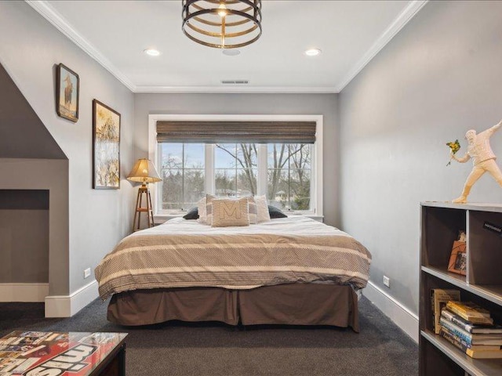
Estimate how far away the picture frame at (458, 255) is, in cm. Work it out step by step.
Opposite edges: (456, 240), (456, 274)
True size ≈ 16.4 cm
Size in pixels = 274 - 240 = 34 px
Focal length ≈ 330 px
Depth = focal length * true size / size in pixels = 330 * 16.4 / 34 = 159.2 cm
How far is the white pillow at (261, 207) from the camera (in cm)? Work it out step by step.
Opposite edges: (260, 195), (264, 222)
True size ≈ 31.7 cm
Size in pixels = sqrt((264 - 260)^2 + (222 - 195)^2) = 27 px
Depth = focal length * true size / size in pixels = 330 * 31.7 / 27 = 387.4 cm
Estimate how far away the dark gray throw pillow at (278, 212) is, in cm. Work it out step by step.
Opposite edges: (269, 215), (287, 215)
True size ≈ 22.1 cm
Size in pixels = 287 - 269 = 18 px
Depth = focal length * true size / size in pixels = 330 * 22.1 / 18 = 405.2 cm
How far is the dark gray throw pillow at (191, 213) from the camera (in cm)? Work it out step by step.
Opposite edges: (182, 216), (199, 216)
True size ≈ 19.5 cm
Size in pixels = 199 - 182 = 17 px
Depth = focal length * true size / size in pixels = 330 * 19.5 / 17 = 378.5 cm
